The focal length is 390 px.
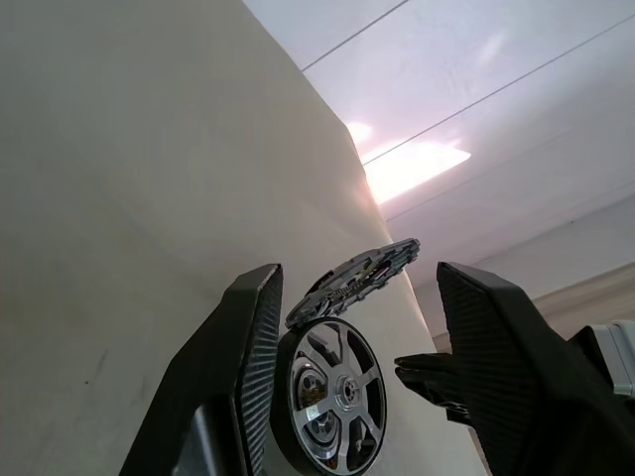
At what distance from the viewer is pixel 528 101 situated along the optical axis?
0.964m

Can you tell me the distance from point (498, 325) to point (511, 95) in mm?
1045

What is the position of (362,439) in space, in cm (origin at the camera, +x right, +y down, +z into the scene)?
(2.6, 11.5, 22.1)

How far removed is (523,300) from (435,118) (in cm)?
97.6

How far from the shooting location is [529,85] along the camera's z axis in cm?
92.9

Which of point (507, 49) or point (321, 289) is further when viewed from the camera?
point (507, 49)

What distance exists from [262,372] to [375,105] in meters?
0.910

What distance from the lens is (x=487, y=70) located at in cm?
88.3

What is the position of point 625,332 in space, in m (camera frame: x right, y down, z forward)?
(0.177, 0.054, 0.220)

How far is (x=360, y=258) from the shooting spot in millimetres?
201

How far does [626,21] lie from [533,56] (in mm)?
206

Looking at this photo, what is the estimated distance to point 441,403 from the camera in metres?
0.254

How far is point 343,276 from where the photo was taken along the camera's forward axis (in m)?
0.204

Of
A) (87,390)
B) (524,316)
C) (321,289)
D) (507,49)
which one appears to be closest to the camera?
(524,316)

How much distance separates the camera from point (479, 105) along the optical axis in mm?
953

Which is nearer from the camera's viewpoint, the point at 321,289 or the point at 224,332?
the point at 224,332

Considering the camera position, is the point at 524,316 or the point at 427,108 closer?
the point at 524,316

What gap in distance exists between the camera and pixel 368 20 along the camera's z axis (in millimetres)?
748

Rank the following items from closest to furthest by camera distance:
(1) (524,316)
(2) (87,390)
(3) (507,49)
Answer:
(1) (524,316) → (2) (87,390) → (3) (507,49)

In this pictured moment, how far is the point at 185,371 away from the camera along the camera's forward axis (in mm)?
65

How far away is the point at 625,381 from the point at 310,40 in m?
0.738

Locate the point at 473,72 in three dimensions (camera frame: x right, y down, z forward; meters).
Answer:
(0.357, -0.381, 0.882)

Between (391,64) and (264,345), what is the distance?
872mm
